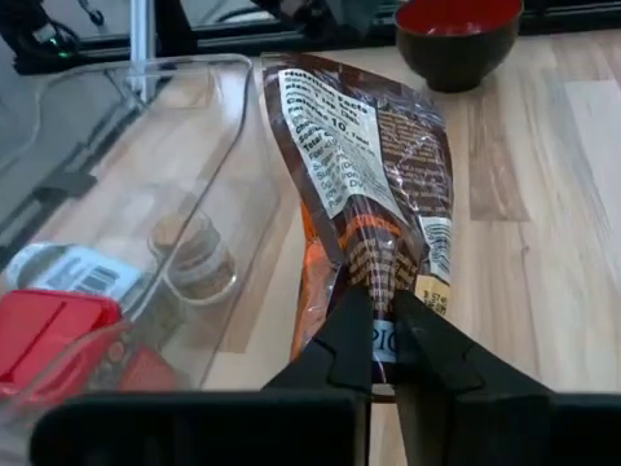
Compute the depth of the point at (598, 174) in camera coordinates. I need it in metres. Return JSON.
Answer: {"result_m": 0.292}
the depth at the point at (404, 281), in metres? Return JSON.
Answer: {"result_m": 0.109}
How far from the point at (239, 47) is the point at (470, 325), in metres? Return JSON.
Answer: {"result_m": 0.478}
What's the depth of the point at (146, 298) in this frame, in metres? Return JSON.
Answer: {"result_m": 0.251}
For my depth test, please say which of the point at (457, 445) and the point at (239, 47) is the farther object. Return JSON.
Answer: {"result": "point at (239, 47)"}
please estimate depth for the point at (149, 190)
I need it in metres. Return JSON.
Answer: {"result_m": 0.393}
